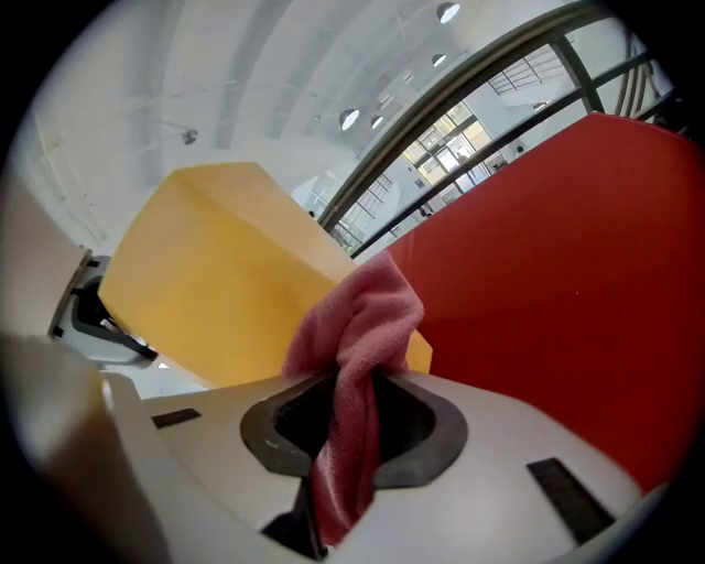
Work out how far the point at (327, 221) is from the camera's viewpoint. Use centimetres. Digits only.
68.8

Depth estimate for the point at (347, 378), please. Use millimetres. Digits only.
91

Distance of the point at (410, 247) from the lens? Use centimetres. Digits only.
43.2

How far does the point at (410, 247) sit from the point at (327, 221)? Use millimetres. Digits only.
408

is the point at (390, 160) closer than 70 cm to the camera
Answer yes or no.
Yes

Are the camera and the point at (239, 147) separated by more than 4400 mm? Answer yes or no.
No

